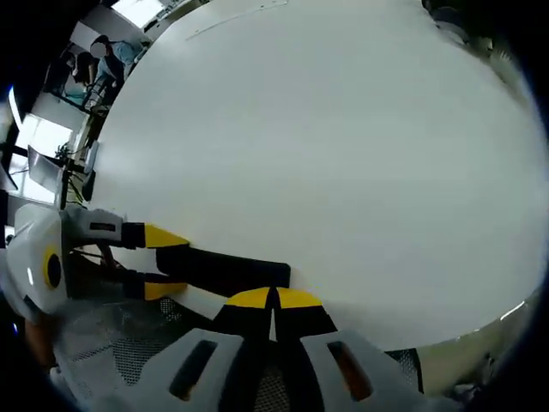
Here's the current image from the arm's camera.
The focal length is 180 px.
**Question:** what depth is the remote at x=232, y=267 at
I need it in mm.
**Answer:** 147 millimetres

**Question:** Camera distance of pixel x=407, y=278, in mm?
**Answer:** 106 millimetres

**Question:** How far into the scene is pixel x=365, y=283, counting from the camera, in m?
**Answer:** 0.117 metres

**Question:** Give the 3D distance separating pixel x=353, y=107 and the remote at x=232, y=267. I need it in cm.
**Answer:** 18.1 centimetres

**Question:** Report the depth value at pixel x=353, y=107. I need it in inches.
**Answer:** 5.4 inches

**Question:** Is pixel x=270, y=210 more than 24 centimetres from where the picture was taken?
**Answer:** nope

